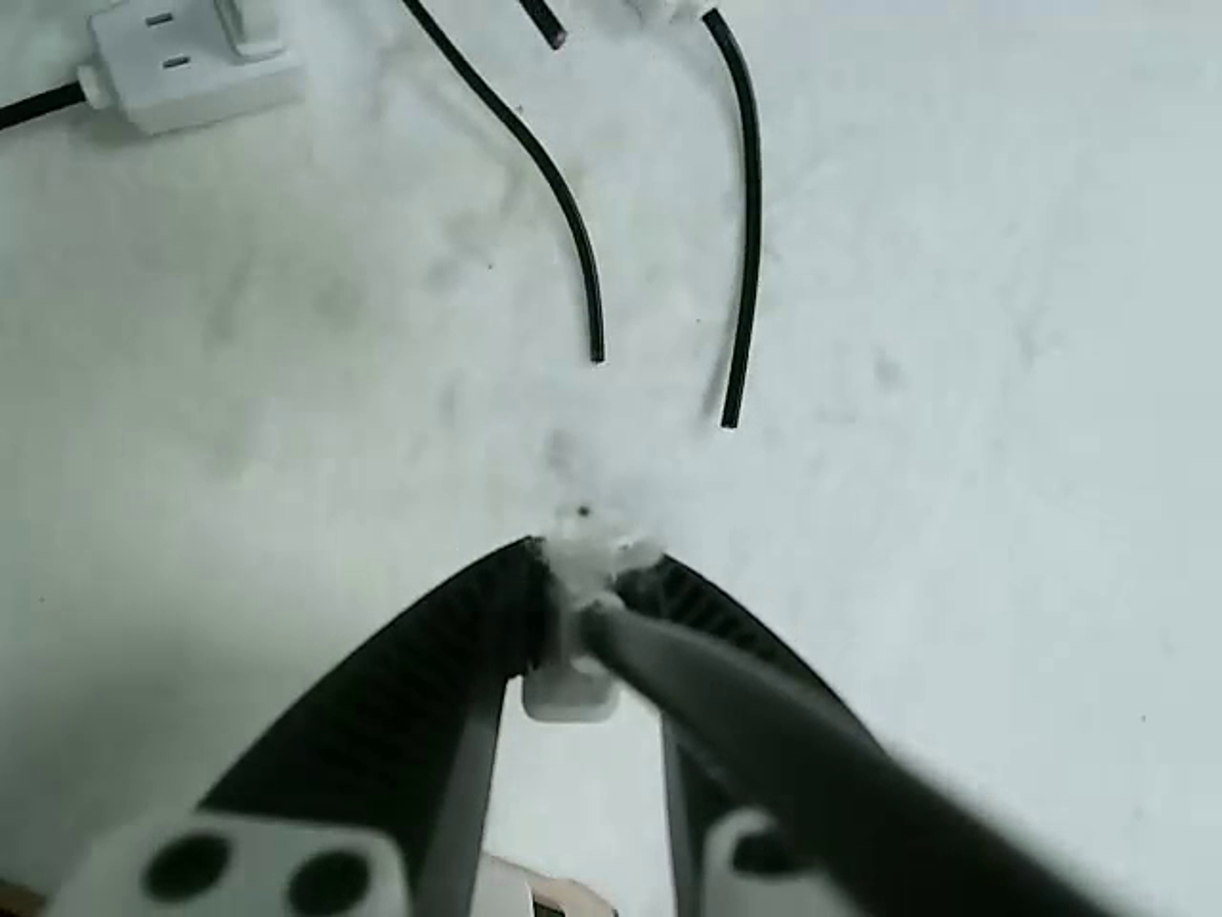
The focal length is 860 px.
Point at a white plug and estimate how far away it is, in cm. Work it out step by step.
Position in the image: (176, 65)
Endpoints: (83, 66), (300, 66)
Size in pixels = 300 - 83 = 217 px
True size ≈ 6.0 cm
Depth = focal length × true size / size in pixels = 860 × 6.0 / 217 = 23.8 cm
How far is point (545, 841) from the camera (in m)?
0.250
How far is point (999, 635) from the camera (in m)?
0.274
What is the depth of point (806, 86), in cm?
27.7
